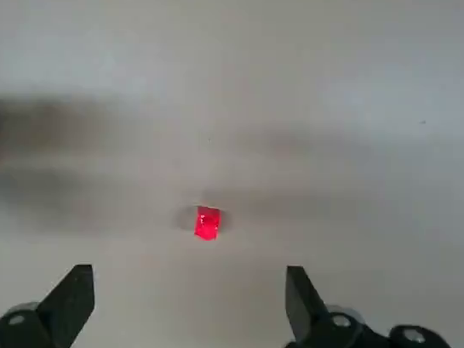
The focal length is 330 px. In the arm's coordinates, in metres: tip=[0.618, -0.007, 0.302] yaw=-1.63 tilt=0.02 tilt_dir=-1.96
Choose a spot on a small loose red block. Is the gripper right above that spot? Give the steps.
Small loose red block: pixel (208, 222)
Going straight down, the gripper lands at: (202, 171)
Offset right in the image: about 0.008 m
Offset up in the image: about -0.060 m
Image right, in the arm's axes = (cos(yaw), sin(yaw)) = (cos(-1.63), sin(-1.63)) = (-0.059, -0.998)
Image up, in the arm's axes = (-sin(yaw), cos(yaw)) = (0.998, -0.059)
Move = offset right * image right + offset up * image up = 0.008 * (-0.059, -0.998) + (-0.060) * (0.998, -0.059) = (-0.060, -0.004) m
New position = tip + move = (0.618, -0.007) + (-0.060, -0.004) = (0.558, -0.011) m
Distance to move = sqrt((-0.060)^2 + (-0.004)^2) = 0.060 m
Lined up (within 0.02 m)? 0.060 >= 0.02, so no
